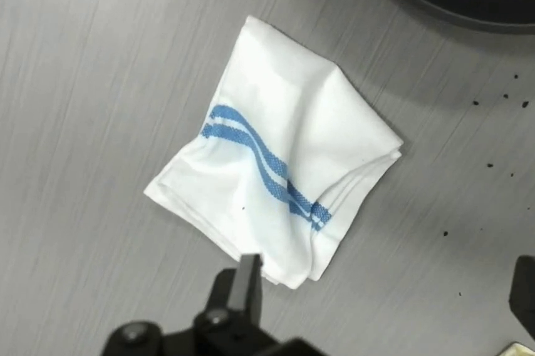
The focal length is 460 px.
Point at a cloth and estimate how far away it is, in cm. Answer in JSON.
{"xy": [279, 156], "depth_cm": 32.1}
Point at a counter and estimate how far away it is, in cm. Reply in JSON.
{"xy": [54, 213], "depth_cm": 36.4}
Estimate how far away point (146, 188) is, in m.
0.361
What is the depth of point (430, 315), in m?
0.426
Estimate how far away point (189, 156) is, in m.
0.343
